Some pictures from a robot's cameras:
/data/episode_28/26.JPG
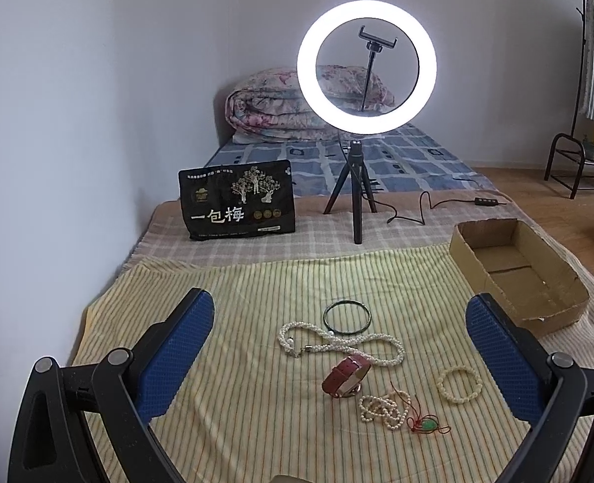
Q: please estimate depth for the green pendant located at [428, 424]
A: 0.284 meters.
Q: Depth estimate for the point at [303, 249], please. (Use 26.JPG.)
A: 0.596 meters.
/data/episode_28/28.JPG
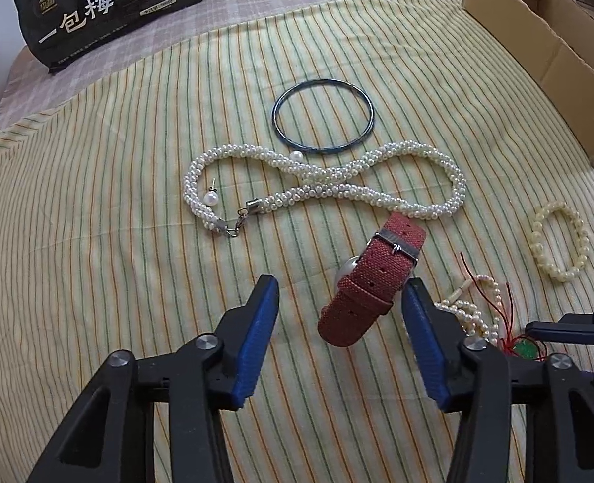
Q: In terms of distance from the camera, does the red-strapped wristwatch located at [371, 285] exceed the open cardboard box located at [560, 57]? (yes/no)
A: No.
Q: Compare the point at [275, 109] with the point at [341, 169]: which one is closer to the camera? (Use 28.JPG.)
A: The point at [341, 169].
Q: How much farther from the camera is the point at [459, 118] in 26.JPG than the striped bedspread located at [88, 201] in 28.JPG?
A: 1.473 meters.
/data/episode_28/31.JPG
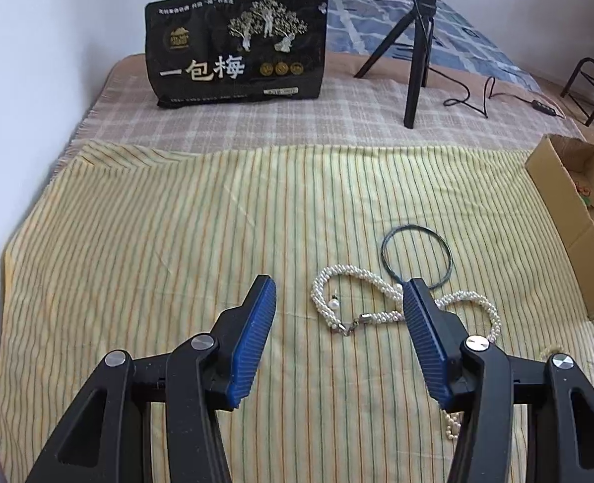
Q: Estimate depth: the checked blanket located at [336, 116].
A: 0.371 meters.
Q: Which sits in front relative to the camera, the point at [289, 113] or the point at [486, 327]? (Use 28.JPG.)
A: The point at [486, 327].
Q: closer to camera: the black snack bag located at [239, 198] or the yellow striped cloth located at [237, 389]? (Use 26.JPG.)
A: The yellow striped cloth.
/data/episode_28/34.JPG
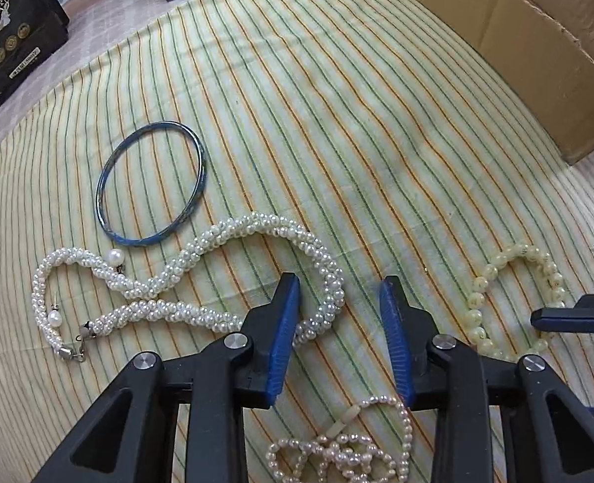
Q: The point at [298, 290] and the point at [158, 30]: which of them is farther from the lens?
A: The point at [158, 30].
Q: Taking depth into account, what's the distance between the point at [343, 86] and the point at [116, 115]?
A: 0.141 meters.
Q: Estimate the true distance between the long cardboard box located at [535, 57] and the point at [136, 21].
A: 0.307 meters.
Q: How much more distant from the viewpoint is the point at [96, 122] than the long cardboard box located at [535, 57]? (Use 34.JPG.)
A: 0.049 meters.
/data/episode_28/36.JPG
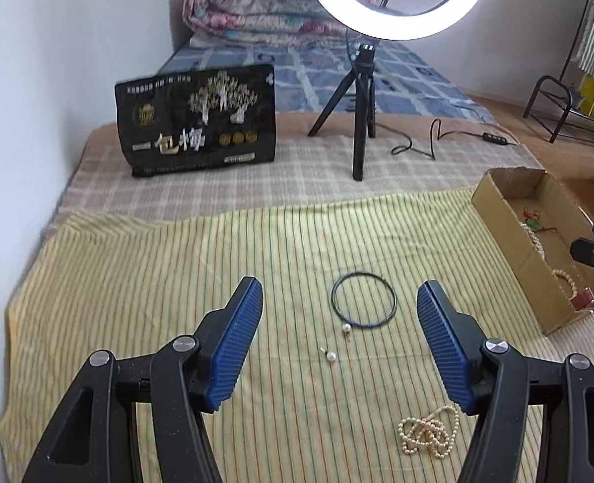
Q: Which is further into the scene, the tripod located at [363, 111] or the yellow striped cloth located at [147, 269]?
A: The tripod.
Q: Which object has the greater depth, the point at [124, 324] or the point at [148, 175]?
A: The point at [148, 175].
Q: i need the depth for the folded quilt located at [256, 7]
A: 0.838 meters.
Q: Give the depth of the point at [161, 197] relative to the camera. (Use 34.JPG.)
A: 0.138 meters.
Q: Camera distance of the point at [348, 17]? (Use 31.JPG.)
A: 0.647 meters.
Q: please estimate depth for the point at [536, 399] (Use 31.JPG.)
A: 0.055 meters.
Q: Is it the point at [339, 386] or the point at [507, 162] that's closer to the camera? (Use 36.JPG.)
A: The point at [339, 386].
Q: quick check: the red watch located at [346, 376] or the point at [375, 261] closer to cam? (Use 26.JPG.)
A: The red watch located at [346, 376].
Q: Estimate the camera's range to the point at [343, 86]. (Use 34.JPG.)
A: 0.148 meters.
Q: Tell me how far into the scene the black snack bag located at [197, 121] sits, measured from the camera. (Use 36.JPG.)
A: 0.395 meters.
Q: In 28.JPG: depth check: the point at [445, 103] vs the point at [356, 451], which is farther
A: The point at [445, 103].
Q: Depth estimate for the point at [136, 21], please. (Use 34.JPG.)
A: 0.190 meters.
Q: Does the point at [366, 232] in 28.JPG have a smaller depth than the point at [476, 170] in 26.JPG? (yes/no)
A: Yes.
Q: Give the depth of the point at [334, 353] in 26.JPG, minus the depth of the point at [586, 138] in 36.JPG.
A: -1.114 meters.
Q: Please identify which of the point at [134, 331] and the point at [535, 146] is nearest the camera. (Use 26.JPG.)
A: The point at [134, 331].
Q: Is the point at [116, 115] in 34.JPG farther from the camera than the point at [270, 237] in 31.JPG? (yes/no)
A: No.
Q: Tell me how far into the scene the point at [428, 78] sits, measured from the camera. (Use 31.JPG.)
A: 0.454 meters.
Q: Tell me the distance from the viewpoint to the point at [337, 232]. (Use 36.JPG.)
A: 0.377 meters.
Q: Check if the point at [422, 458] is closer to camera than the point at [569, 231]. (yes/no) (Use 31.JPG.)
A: Yes.
